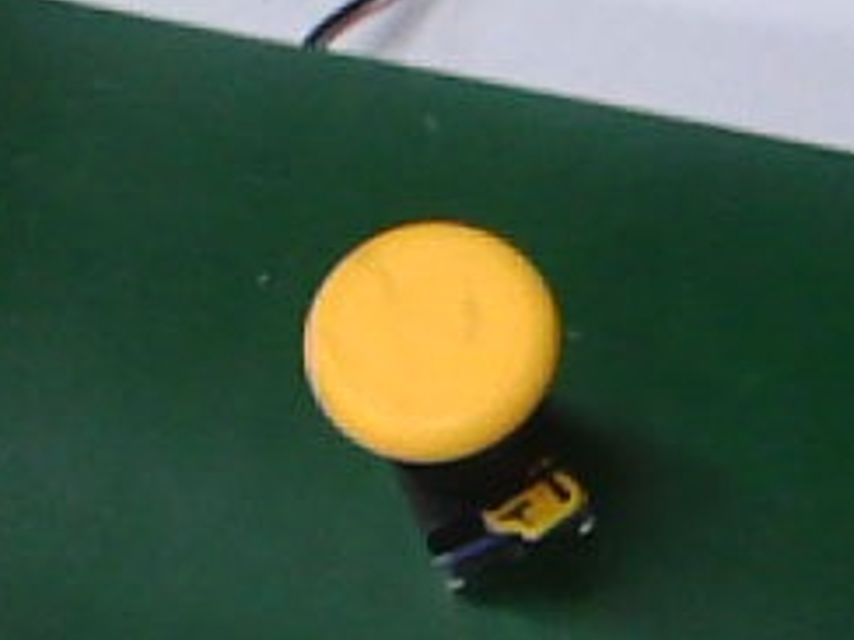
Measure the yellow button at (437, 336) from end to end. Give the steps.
Real size ≈ 3.6 cm
Edges: (343, 431), (519, 255)
Apparent size = √((519 - 343)² + (431 - 255)²) = 249 px
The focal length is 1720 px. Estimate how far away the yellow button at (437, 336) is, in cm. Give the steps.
Depth = focal length · real size / apparent size = 1720 · 3.6 / 249 = 24.9 cm
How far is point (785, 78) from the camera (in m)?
0.42
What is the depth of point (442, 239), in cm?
25.3
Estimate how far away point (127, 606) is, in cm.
32.1
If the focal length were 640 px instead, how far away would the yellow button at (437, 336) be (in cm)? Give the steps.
Depth = focal length · real size / apparent size = 640 · 3.6 / 249 = 9.3 cm
